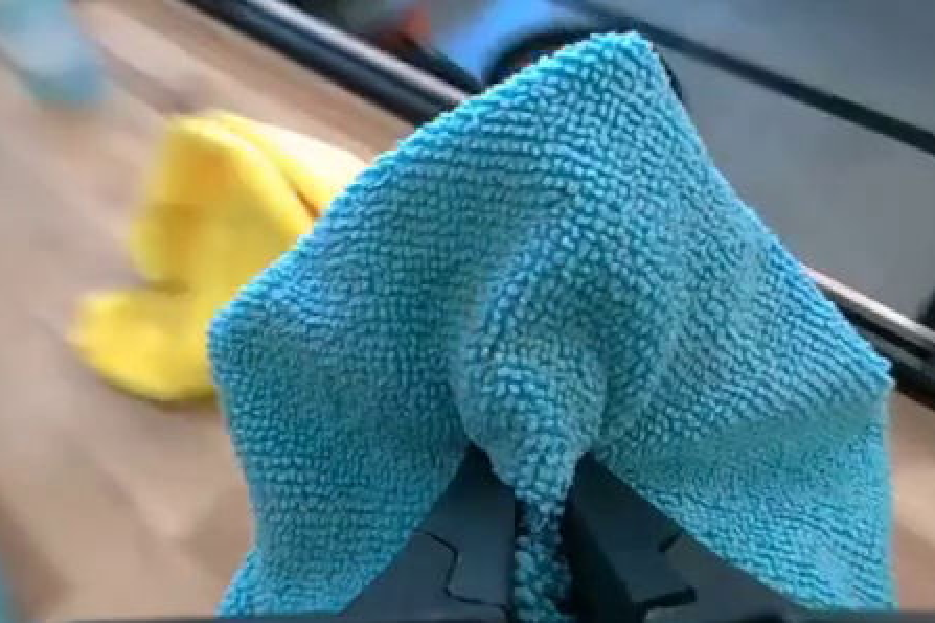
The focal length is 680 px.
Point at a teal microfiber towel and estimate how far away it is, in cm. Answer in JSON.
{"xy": [540, 300], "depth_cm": 9.4}
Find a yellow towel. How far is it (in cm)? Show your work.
Location: (247, 180)
Edge pixels: (109, 380), (278, 128)
Span in pixels = √((278 - 109)² + (380 - 128)²) = 303 px
True span ≈ 16.1 cm
Depth = focal length · true span / span in pixels = 680 · 16.1 / 303 = 36.1 cm
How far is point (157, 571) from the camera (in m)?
0.309
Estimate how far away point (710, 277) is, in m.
0.105
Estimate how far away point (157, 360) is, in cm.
35.0
